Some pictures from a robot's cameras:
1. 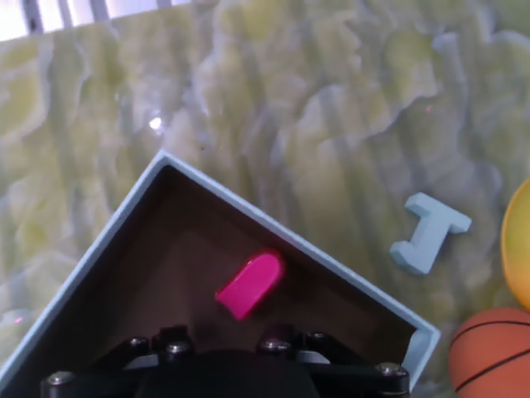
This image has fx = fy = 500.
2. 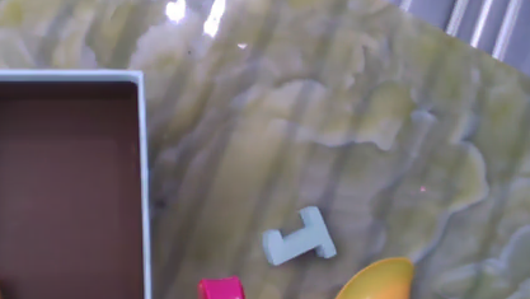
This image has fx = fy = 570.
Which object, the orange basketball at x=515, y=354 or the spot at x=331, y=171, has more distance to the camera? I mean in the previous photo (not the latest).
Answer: The spot at x=331, y=171.
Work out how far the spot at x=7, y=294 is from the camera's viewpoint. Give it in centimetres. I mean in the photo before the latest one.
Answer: 26.7 centimetres.
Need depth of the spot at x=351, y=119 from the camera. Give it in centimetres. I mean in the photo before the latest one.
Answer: 30.8 centimetres.
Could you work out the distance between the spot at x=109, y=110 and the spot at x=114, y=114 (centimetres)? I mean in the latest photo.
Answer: 0.3 centimetres.
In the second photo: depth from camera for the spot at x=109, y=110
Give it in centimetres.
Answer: 35.1 centimetres.
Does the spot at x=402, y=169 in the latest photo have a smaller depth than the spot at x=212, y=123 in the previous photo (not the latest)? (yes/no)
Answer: No.
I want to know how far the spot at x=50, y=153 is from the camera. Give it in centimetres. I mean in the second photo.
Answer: 34.1 centimetres.
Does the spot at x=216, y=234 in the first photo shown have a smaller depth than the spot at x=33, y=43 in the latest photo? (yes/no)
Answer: Yes.
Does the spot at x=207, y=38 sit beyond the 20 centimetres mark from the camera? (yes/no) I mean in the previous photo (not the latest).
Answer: Yes.
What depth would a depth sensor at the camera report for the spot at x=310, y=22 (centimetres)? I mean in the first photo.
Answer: 31.5 centimetres.
